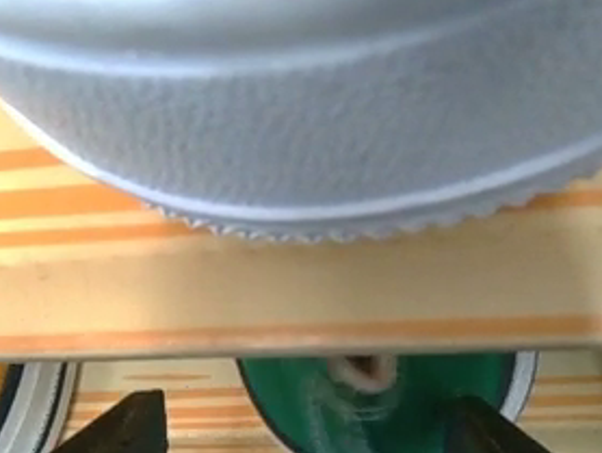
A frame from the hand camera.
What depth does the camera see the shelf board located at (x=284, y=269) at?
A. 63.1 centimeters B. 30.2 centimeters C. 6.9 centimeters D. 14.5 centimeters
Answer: C
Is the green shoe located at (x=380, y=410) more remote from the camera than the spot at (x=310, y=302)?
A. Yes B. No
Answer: A
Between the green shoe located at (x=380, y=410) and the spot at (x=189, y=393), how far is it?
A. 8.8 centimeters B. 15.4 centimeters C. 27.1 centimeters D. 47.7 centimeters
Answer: A
